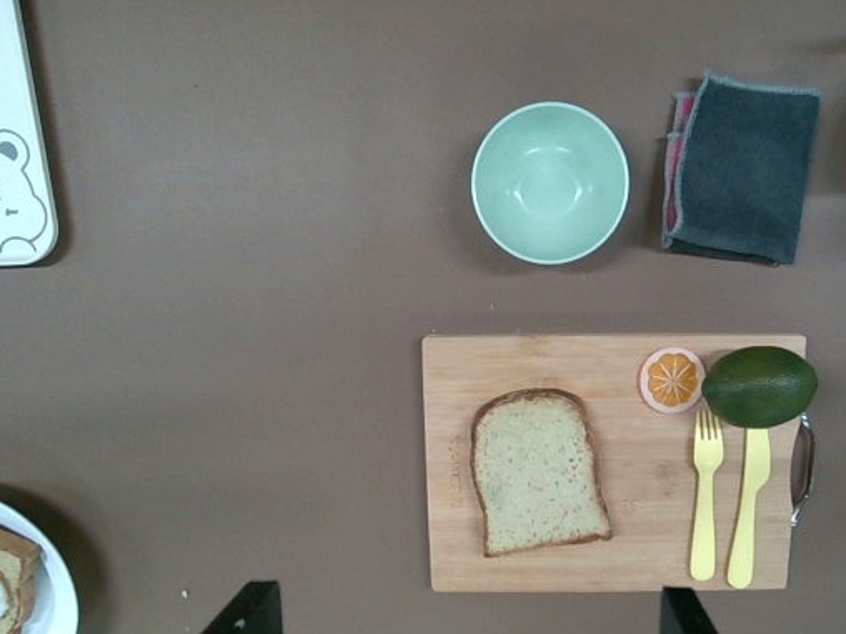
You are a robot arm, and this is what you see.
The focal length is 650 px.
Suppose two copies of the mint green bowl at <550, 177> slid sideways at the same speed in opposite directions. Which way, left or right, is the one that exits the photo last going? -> left
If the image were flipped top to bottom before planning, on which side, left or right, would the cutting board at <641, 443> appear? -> right
